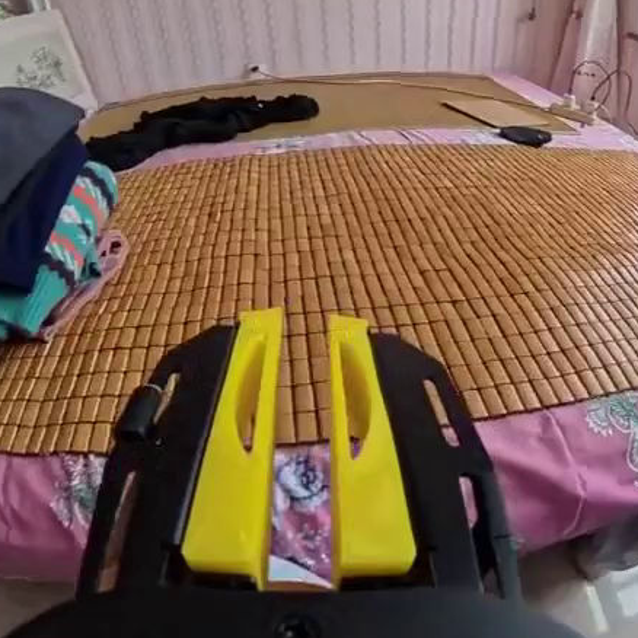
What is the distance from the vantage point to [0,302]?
51.0 centimetres

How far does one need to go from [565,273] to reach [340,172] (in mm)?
623

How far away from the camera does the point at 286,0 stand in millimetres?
1825

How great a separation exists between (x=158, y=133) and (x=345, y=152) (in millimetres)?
671

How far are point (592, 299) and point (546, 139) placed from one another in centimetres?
91.2

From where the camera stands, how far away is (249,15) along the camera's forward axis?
1.852 meters

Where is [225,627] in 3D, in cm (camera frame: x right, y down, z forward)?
(-1.3, 4.3, 4.7)

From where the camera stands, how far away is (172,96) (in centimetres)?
196.3

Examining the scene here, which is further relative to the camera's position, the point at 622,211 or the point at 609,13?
the point at 609,13

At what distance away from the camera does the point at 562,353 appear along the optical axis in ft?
1.861

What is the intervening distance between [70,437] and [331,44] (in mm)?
2353

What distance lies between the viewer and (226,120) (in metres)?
1.322

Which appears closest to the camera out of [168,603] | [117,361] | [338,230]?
[168,603]

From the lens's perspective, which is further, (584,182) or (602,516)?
(584,182)

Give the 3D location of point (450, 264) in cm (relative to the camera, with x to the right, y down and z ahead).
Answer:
(24.5, -10.1, 73.5)

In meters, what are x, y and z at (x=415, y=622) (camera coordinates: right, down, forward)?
(0.014, 0.043, 0.048)

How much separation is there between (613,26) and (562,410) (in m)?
2.709

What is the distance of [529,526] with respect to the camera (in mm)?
443

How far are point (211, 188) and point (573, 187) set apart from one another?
0.997m

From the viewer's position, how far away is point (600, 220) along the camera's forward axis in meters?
0.857

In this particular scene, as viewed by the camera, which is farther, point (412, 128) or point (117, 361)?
point (412, 128)

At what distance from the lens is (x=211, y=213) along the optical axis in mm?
906

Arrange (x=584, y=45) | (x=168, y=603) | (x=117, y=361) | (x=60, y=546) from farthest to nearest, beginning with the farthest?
(x=584, y=45) → (x=117, y=361) → (x=60, y=546) → (x=168, y=603)
